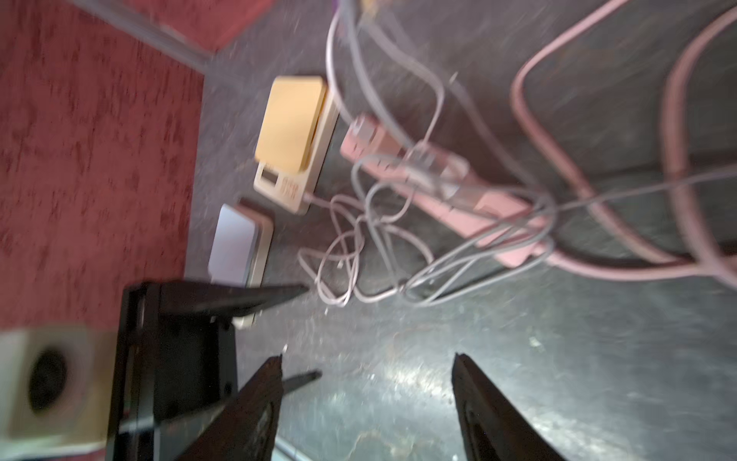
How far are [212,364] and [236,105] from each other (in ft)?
1.77

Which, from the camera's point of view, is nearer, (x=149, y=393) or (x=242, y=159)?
(x=149, y=393)

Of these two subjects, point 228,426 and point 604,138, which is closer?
point 228,426

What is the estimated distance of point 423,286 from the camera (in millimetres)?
272

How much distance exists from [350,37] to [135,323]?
379mm

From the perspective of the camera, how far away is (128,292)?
155mm

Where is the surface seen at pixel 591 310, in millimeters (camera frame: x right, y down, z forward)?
(170, 59, 192)

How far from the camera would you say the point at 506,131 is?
0.786 ft

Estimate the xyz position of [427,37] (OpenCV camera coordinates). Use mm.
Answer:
(73, -203, 299)

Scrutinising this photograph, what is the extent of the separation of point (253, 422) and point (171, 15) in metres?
0.84

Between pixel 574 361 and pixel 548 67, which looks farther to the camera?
pixel 548 67

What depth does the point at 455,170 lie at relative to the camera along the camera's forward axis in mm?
177

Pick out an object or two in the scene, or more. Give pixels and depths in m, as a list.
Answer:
- tabletop (398,359): 0.280 m

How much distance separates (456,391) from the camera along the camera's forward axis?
0.311 ft

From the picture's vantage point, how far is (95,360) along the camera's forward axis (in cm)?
12.7

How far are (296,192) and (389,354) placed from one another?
24.0 centimetres

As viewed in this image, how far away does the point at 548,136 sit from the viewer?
219 mm

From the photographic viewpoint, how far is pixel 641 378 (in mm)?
174
